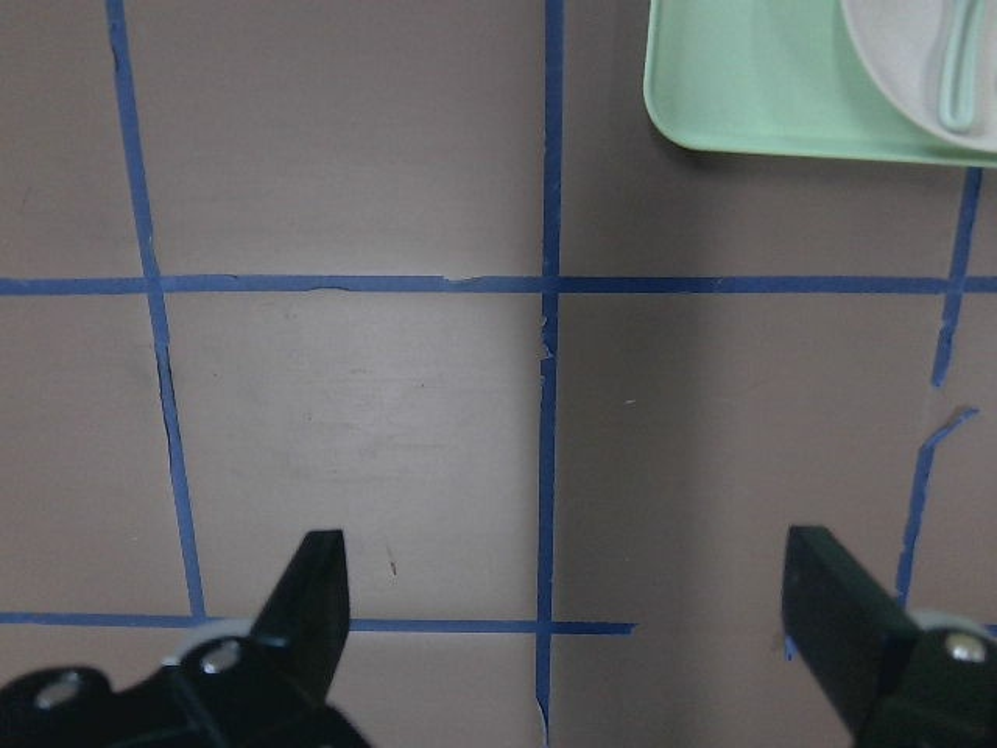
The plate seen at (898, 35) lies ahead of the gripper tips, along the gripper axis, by 27.5 cm.
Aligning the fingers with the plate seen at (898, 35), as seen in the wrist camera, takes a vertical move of 16.8 cm up.
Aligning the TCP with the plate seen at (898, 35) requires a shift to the right.
